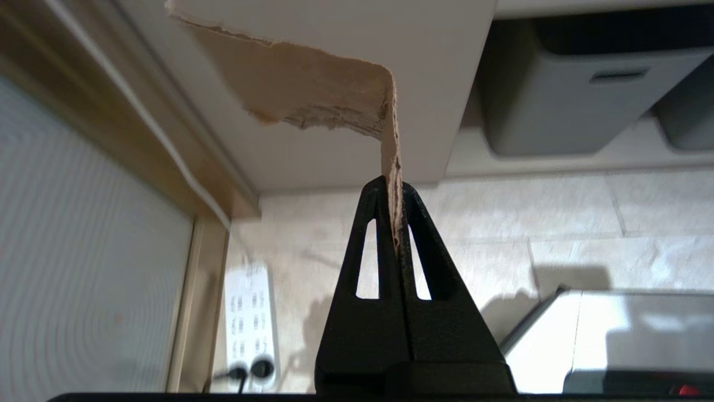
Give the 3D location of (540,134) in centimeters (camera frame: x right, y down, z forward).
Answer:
(35.4, -13.4, 69.6)

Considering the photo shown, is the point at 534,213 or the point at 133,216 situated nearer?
the point at 133,216

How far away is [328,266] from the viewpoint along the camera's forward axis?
77.3 cm

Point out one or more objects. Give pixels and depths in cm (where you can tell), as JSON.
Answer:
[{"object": "torn tan cardboard scrap", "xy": [312, 89]}, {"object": "white power strip", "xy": [248, 323], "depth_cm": 70.6}]

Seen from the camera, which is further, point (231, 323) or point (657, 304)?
point (231, 323)

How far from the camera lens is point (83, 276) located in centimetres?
44.1

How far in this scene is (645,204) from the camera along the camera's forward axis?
30.33 inches

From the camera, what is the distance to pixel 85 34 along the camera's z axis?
0.356 meters

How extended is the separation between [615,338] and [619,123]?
409 mm

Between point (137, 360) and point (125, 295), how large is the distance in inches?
4.12

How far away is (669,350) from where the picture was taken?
0.444m

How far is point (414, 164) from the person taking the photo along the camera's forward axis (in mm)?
727

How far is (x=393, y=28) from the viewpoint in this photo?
16.80 inches

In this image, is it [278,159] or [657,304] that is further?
[278,159]

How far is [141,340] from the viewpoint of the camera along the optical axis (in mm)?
546

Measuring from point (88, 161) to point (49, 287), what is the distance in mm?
155

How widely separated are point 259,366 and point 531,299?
0.533m

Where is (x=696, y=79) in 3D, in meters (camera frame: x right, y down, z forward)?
(0.650, -0.237, 0.691)
